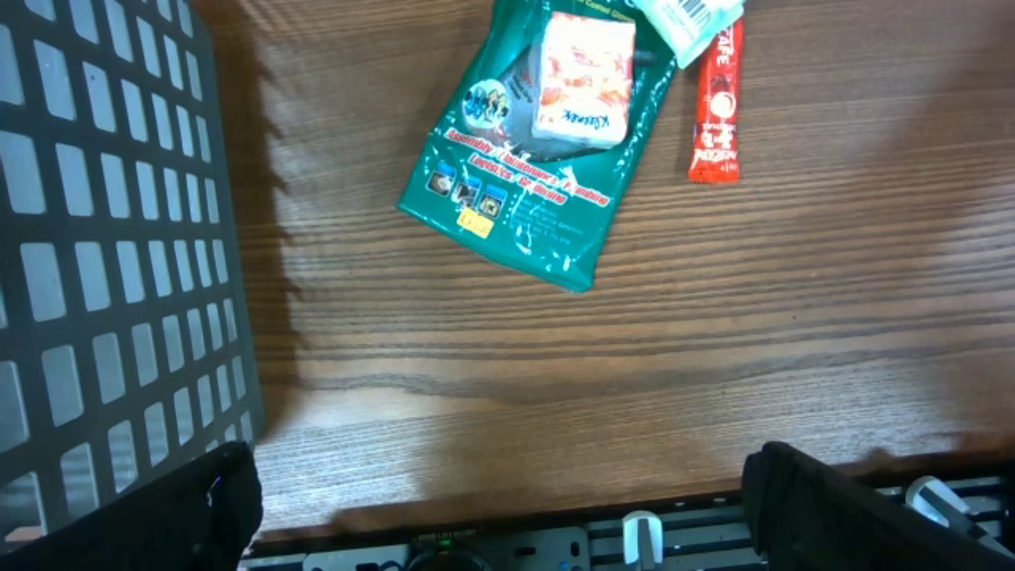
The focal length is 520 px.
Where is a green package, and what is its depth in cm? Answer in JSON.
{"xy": [516, 191], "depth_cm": 33.3}
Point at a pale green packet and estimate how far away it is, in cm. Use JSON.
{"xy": [682, 32], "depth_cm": 31.3}
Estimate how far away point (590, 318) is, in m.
0.365
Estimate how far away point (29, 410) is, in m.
0.160
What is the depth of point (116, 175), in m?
0.214
